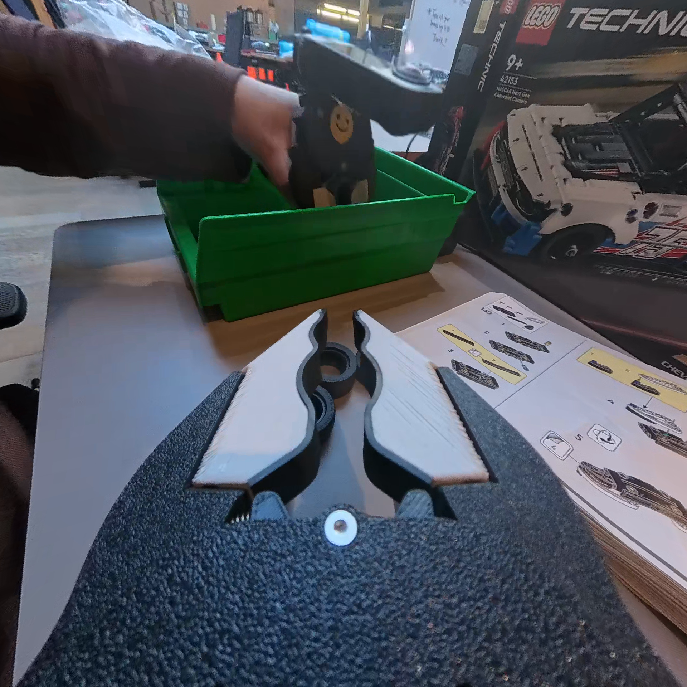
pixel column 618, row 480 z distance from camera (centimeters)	17.7
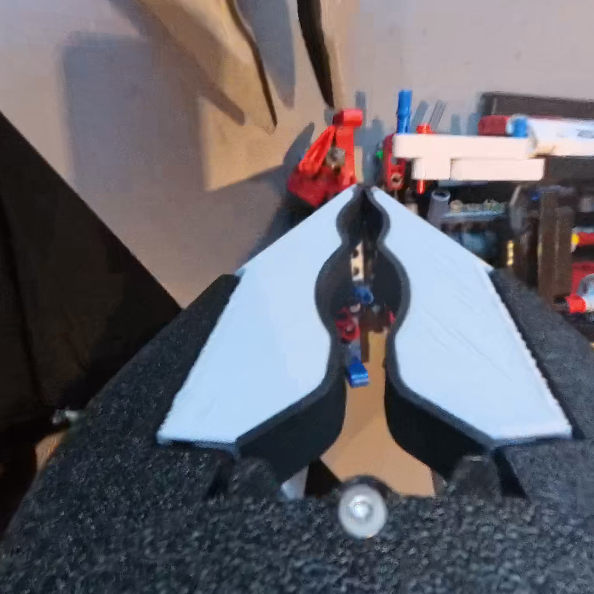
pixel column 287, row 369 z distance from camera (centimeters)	7.8
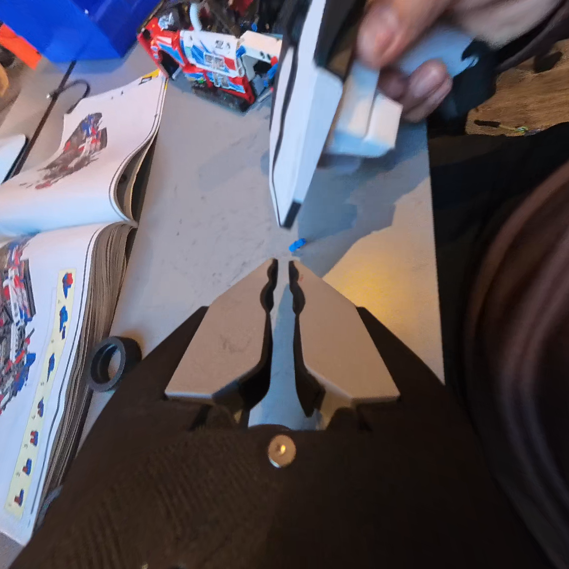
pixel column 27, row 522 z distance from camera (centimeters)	16.9
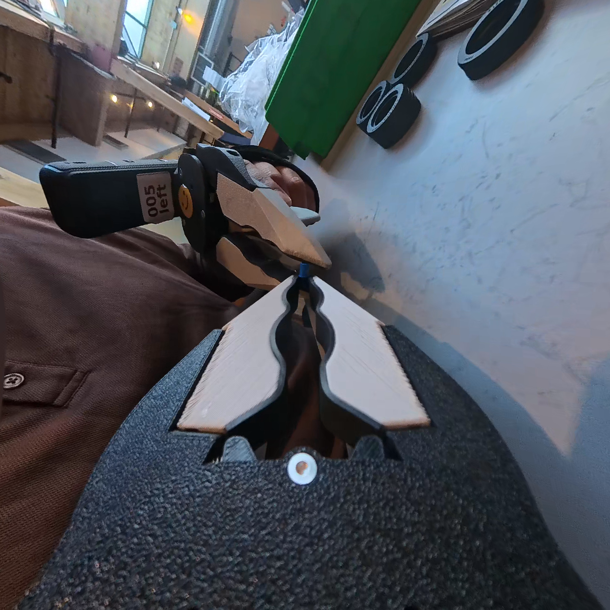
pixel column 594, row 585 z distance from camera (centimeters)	6.7
